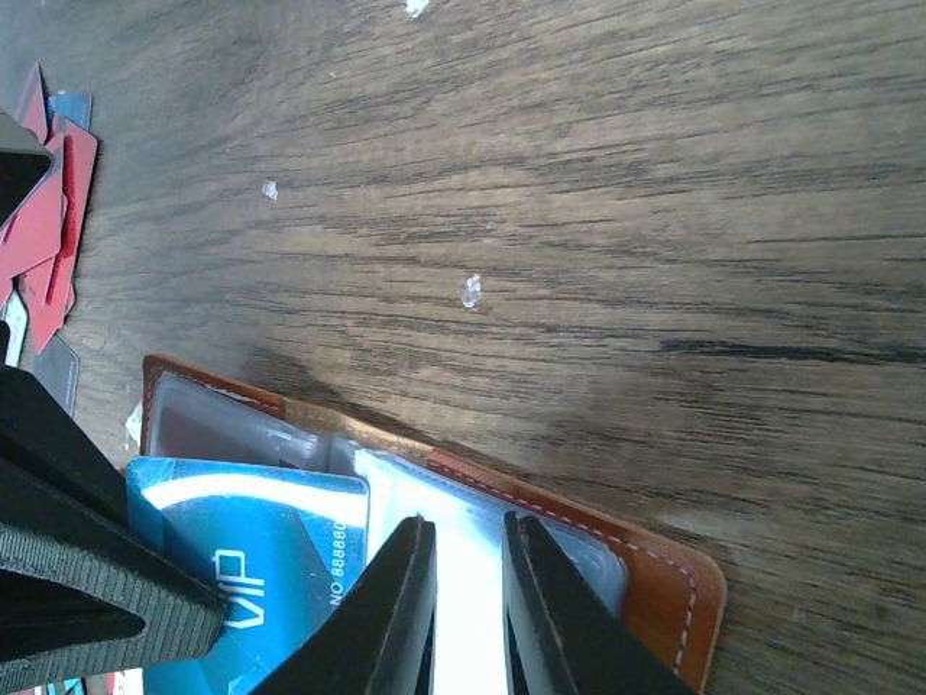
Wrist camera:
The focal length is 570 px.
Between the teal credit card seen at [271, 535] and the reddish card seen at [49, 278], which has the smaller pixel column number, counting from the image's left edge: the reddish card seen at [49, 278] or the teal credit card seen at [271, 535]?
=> the reddish card
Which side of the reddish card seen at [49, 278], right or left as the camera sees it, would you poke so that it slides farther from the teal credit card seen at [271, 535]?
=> right
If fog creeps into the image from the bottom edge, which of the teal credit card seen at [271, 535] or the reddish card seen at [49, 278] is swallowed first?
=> the teal credit card
